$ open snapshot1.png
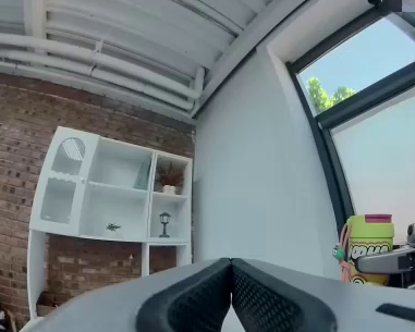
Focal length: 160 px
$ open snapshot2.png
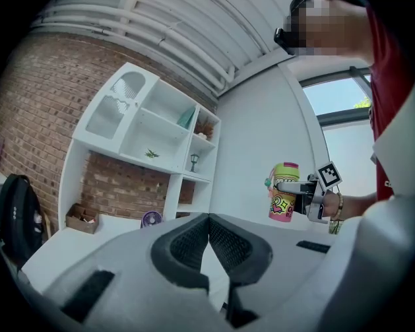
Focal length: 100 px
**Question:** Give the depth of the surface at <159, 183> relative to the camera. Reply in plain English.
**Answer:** 86.1cm, roughly.

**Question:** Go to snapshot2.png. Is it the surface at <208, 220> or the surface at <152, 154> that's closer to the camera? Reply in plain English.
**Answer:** That's the surface at <208, 220>.

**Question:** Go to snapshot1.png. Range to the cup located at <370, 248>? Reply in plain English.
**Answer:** Estimated at 16.5cm.

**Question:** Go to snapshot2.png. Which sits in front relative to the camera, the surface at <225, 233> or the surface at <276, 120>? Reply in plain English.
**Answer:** The surface at <225, 233>.

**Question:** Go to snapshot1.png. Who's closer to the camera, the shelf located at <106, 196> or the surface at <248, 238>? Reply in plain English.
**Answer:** It looks like the surface at <248, 238> is nearer.

